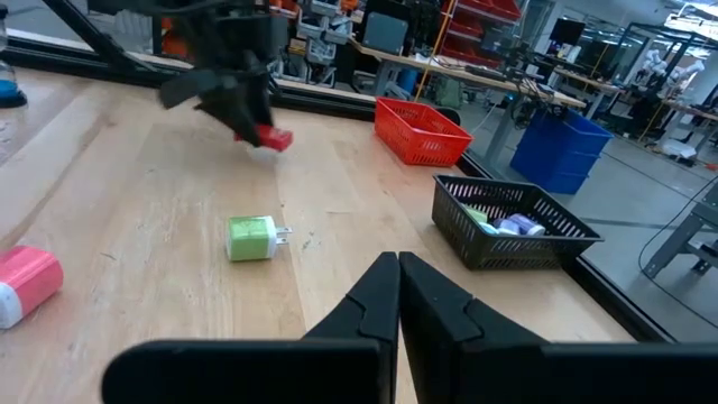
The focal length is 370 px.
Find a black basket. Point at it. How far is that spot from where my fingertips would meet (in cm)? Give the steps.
Where the fingertips would meet: pixel (397, 265), depth ≈ 10.9 cm
Black basket: pixel (502, 198), depth ≈ 44.0 cm
Forward = object depth - fingertip depth = 44.0 - 10.9 = 33.1 cm
Right of the fingertips ≈ 15.8 cm
Down from the fingertips ≈ -2.5 cm
Distance = √(forward² + right² + down²) = √(33.1² + 15.8² + (-2.5)²) = 36.8 cm
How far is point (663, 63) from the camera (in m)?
3.902
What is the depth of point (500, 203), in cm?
44.1
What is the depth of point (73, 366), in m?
0.190
